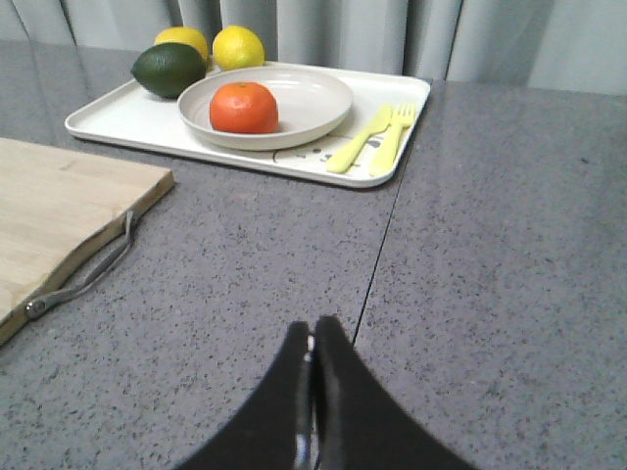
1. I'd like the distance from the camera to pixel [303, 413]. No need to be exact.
8 centimeters
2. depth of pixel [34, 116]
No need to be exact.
59 centimeters
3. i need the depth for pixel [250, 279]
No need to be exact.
36 centimeters
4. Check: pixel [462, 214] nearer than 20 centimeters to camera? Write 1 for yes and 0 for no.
0
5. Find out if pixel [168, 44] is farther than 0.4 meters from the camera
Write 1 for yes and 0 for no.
1
